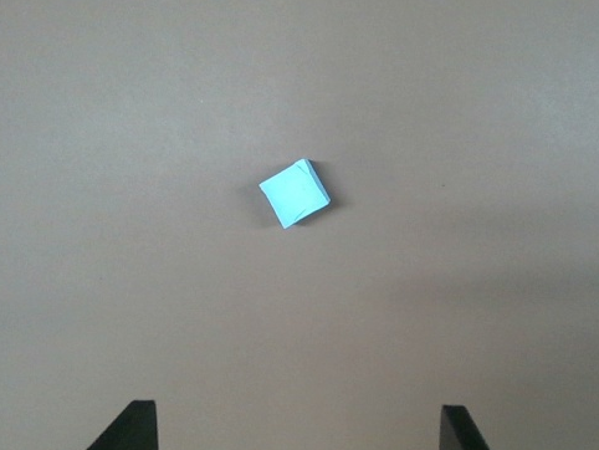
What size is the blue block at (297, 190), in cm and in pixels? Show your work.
Physical size ≈ 6.2 cm
Endpoints: (272, 206), (318, 179)
Size in the image = √((318 − 272)² + (206 − 179)²) = 53 px
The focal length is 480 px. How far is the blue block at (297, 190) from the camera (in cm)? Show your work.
Depth = focal length × physical size / size in the image = 480 × 6.2 / 53 = 56.2 cm
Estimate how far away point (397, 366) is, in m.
0.64
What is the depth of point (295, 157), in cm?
60.7
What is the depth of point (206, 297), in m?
0.64
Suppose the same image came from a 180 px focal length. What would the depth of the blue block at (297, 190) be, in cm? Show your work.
Depth = focal length × physical size / size in the image = 180 × 6.2 / 53 = 21.1 cm
